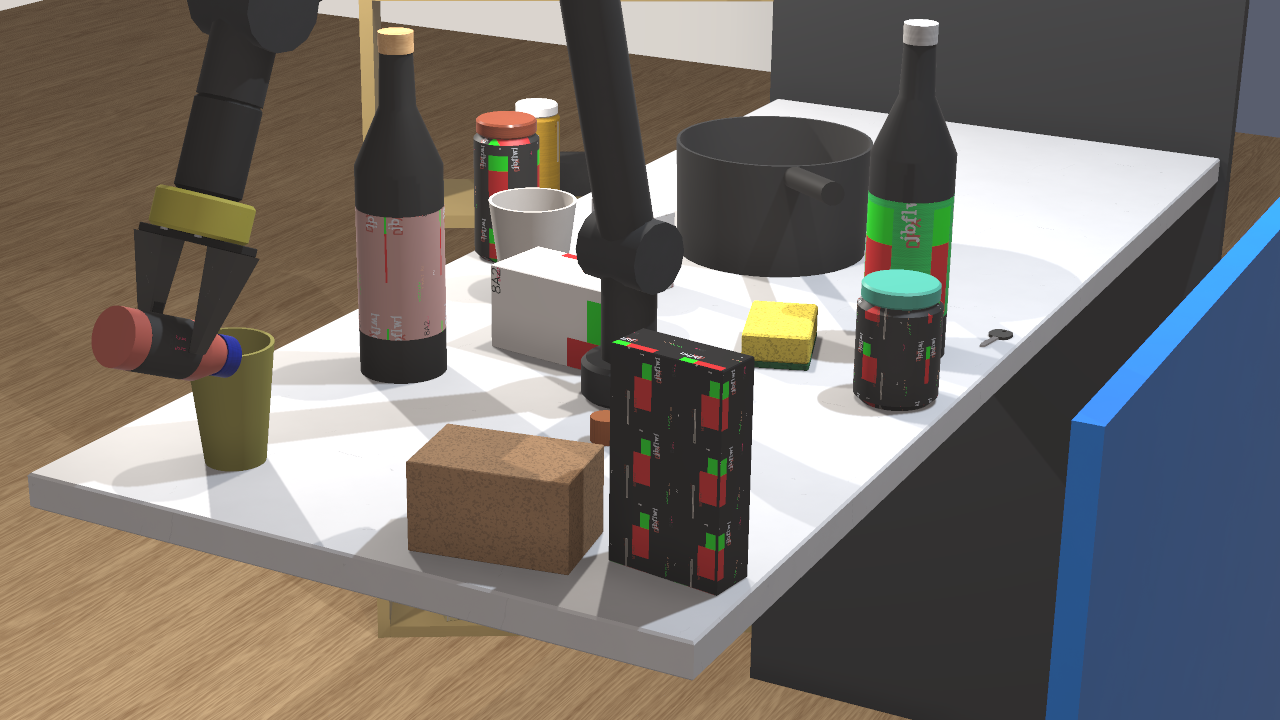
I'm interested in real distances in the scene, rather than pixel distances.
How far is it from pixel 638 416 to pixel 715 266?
2.311ft

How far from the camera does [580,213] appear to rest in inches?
95.36

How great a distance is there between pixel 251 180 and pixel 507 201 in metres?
3.58

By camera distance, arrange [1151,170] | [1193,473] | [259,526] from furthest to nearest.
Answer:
[1151,170]
[259,526]
[1193,473]

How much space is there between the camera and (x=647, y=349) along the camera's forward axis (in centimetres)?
153.9

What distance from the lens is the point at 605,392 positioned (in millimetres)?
1880

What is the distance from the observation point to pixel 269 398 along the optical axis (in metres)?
1.75

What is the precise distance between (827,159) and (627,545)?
0.86 meters

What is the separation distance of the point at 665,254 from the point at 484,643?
1.56 meters

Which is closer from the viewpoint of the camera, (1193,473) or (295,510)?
(1193,473)

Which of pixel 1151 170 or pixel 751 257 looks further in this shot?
pixel 1151 170

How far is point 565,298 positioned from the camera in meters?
1.96

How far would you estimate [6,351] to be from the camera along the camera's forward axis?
14.582ft

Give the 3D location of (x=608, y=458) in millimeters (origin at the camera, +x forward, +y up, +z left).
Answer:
(1787, -79, 25)

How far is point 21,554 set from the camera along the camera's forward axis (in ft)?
11.73

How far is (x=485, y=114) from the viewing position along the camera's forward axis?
88.28 inches

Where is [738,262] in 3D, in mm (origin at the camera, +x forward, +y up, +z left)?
(2227, 97, -98)
